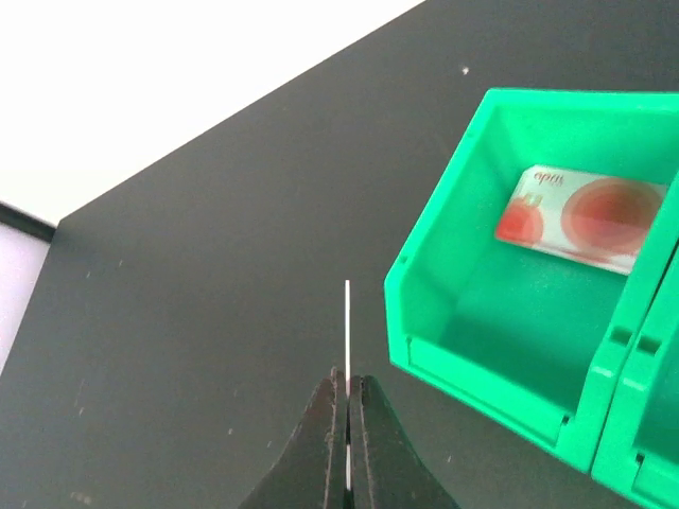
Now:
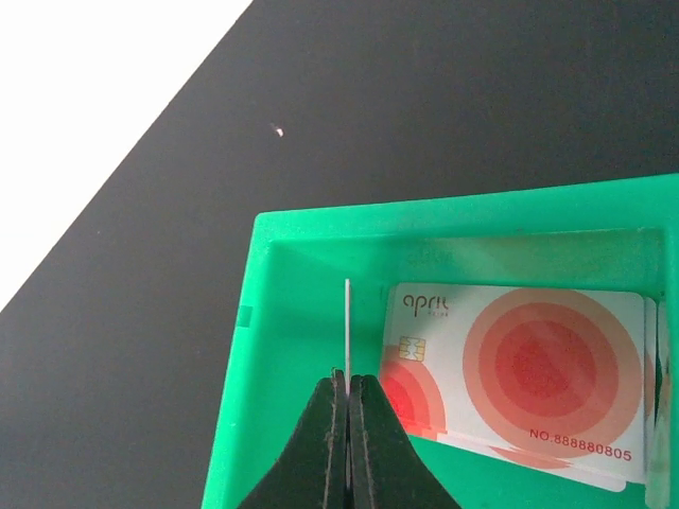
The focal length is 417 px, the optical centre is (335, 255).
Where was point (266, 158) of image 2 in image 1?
[450, 86]
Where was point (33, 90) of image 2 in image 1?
out of view
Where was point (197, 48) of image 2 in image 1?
out of view
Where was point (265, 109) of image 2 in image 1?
[457, 55]
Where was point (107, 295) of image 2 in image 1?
[287, 153]
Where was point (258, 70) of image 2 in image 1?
[457, 27]
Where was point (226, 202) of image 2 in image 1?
[409, 108]
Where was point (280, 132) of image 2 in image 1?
[466, 70]
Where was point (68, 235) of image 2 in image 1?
[253, 109]
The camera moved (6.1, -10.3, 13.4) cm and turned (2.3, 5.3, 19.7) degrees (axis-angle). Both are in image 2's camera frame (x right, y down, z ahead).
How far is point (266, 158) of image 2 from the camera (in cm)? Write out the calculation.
Same point in image 1: (450, 86)
Lens distortion: small
With the camera's turn undone = (450, 86) rotated by (-2.3, -5.3, -19.7) degrees = (350, 86)
Disparity in x = 350 − 266 = 84 px
Pixels from centre = 350 − 335 = 15 px
Depth = (focal length × move right − pixels from centre × move ahead) / disparity = (417 × 6.1 − 15 × 13.4) / 84 = (2543.7 − 201) / 84 = 2342.7 / 84 = 27.9 cm
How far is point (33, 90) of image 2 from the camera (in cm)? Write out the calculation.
Same point in image 1: out of view, so can't triangulate
Depth by eye ≈ 34.9 cm
